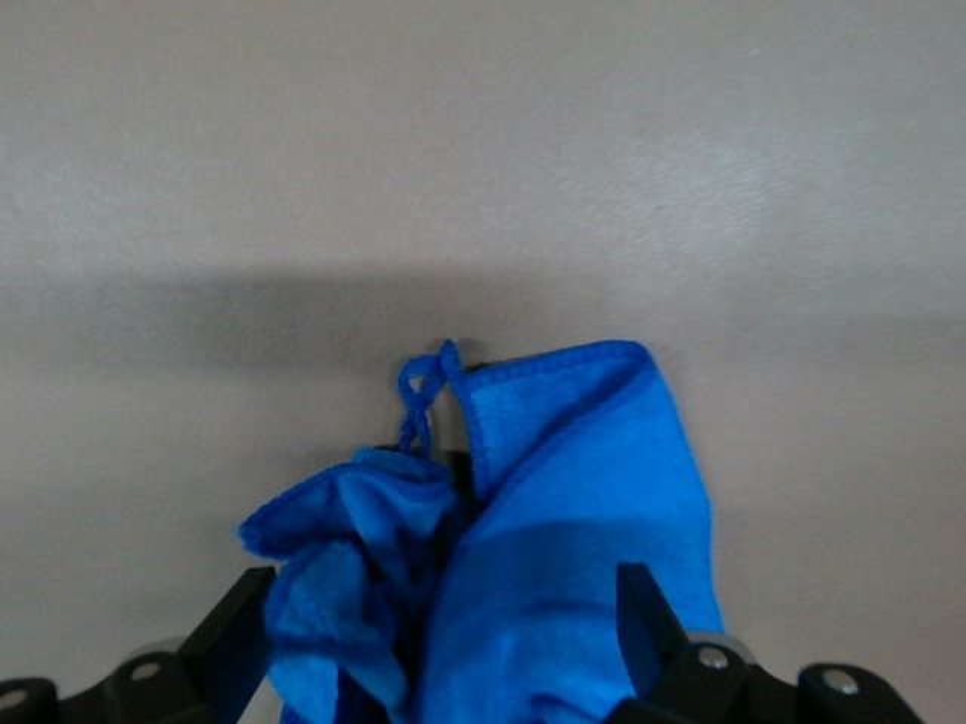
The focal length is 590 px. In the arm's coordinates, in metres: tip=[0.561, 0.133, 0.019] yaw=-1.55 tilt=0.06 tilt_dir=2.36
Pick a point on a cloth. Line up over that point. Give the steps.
Cloth: at (430, 604)
Spot straight below the gripper: (448, 576)
Gap right in the picture ≈ -0.004 m
Gap up in the picture ≈ -0.005 m
Picture right, in the arm's axes = (cos(yaw), sin(yaw)) = (cos(-1.55), sin(-1.55)) = (0.021, -1.000)
Picture up, in the arm's axes = (-sin(yaw), cos(yaw)) = (1.000, 0.021)
Move = gap right × picture right + gap up × picture up = -0.004 × (0.021, -1.000) + (-0.005) × (1.000, 0.021) = (-0.005, 0.004) m
New position = tip + move = (0.561, 0.133) + (-0.005, 0.004) = (0.556, 0.137) m
Length of the move = √((-0.005)² + 0.004²) = 0.006 m
Already lined up (within 0.02 m)? 0.006 < 0.02, so yes
